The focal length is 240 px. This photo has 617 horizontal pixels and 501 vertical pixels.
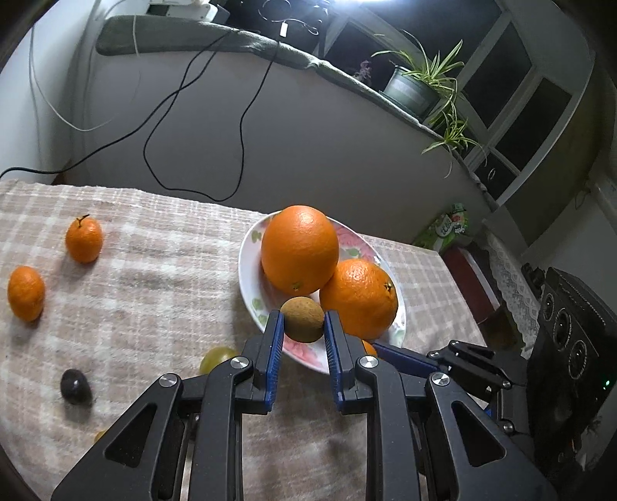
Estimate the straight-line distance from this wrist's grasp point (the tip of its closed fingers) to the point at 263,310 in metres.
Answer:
0.049

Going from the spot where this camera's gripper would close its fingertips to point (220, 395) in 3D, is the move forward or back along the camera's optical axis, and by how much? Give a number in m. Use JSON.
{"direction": "back", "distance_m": 0.069}

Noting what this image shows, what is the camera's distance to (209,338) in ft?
0.526

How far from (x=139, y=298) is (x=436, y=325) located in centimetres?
36.8

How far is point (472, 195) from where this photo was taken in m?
0.778

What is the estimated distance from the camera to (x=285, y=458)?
0.122m

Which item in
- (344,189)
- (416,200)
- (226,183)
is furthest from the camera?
(416,200)

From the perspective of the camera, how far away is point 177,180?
0.468 m

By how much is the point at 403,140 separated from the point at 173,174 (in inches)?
22.42

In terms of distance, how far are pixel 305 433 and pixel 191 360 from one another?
100 millimetres

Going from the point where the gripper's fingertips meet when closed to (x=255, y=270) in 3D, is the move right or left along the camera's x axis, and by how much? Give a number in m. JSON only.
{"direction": "left", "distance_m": 0.039}

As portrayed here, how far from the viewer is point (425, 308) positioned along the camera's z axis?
0.321m

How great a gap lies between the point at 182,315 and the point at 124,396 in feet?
0.261

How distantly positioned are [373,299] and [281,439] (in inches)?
5.11

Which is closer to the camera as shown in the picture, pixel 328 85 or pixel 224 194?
pixel 328 85

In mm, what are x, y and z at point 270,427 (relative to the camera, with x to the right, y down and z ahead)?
(-24, 122, 136)

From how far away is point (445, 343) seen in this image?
0.952 feet

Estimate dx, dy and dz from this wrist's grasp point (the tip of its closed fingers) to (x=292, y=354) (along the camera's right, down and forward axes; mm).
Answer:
(-8, 31, 18)

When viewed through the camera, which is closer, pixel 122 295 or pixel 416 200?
pixel 122 295

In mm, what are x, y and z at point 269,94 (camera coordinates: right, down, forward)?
(-68, -312, 378)

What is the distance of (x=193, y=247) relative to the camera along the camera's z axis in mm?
202

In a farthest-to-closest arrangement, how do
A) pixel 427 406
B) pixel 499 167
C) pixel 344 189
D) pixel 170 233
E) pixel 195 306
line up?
pixel 499 167, pixel 344 189, pixel 170 233, pixel 195 306, pixel 427 406

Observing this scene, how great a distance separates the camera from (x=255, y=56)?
0.998ft

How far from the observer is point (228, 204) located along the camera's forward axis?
569 mm

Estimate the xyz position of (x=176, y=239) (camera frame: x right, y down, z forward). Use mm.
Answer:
(-120, -16, 199)

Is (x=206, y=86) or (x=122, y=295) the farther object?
(x=206, y=86)

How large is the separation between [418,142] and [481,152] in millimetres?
1662
